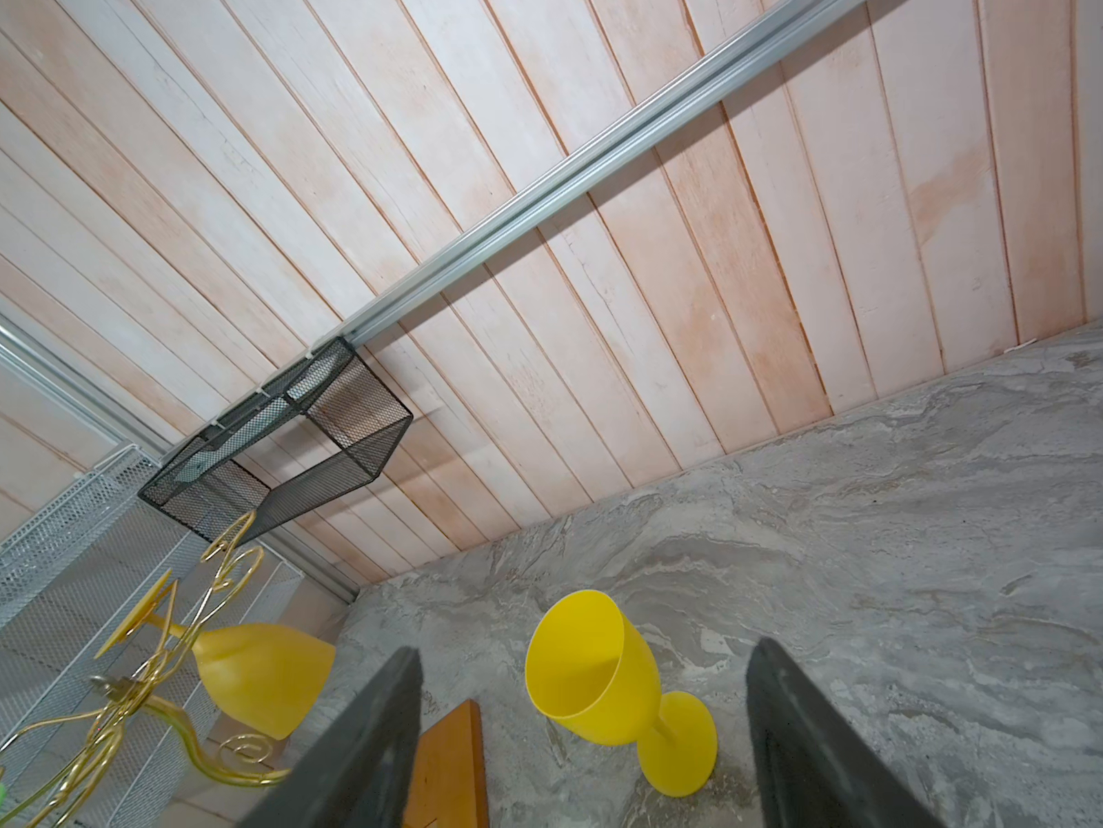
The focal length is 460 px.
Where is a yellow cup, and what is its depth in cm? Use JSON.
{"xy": [571, 682], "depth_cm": 36.1}
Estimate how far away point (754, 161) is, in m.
0.43
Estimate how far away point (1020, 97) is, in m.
0.37
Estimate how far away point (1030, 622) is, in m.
0.33
